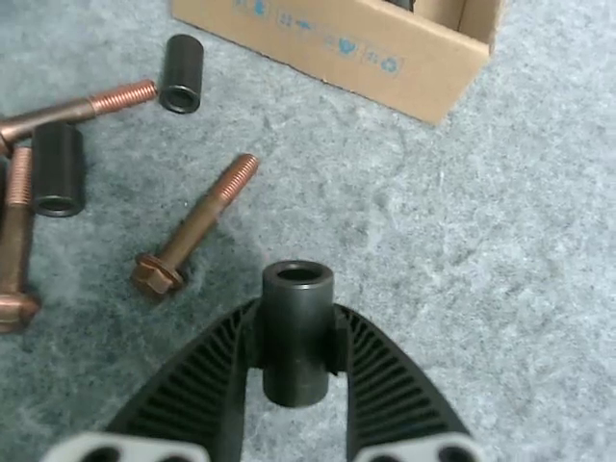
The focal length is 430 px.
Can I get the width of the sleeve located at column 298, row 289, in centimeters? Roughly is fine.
2 centimeters

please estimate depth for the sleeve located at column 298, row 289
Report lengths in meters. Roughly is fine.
0.11 meters

